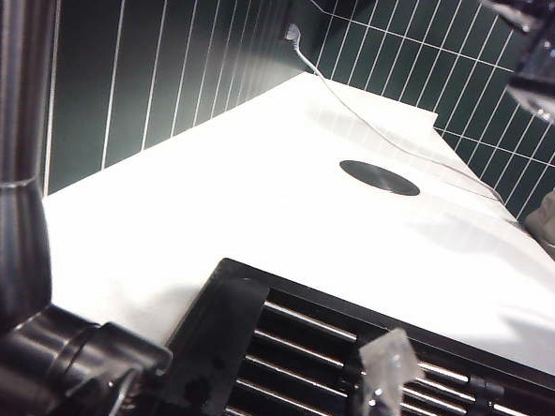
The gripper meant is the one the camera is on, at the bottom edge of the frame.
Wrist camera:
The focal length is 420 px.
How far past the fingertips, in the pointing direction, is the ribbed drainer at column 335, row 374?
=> It's 8.2 in.
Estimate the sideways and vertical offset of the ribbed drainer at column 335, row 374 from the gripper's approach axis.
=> You'd move 2.7 in right and 8.8 in down.
